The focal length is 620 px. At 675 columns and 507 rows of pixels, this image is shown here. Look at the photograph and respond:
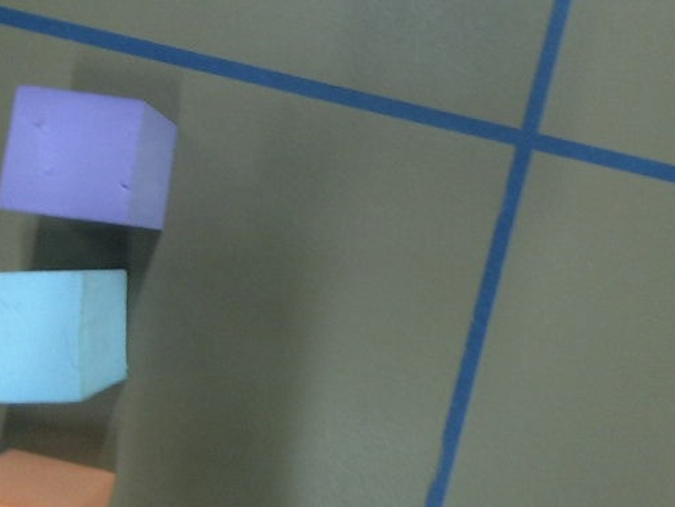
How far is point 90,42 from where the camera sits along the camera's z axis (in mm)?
354

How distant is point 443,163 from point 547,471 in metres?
0.189

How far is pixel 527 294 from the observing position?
35.8 cm

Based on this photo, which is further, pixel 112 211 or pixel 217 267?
pixel 217 267

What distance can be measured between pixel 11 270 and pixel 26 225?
0.087 feet

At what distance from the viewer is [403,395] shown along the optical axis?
14.18 inches

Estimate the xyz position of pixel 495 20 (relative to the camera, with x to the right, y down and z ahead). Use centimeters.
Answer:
(9.1, -13.5, 35.3)

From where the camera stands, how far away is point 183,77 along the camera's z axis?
35.5 cm

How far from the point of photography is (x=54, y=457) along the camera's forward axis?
361mm

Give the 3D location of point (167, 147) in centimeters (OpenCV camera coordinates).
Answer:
(-9.3, -5.8, 34.2)

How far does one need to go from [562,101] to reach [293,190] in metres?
0.165

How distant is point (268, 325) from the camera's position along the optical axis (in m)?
0.359

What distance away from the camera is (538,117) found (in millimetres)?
355

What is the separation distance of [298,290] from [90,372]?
11.6 cm

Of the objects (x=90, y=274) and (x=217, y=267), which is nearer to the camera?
(x=90, y=274)

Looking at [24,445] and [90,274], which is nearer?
[90,274]

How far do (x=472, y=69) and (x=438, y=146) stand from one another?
0.159ft

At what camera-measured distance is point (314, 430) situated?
36.1cm

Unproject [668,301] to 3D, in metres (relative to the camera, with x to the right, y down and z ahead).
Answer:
(0.194, 0.028, 0.357)

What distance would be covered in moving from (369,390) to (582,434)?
12.7cm

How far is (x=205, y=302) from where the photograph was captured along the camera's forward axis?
1.178ft
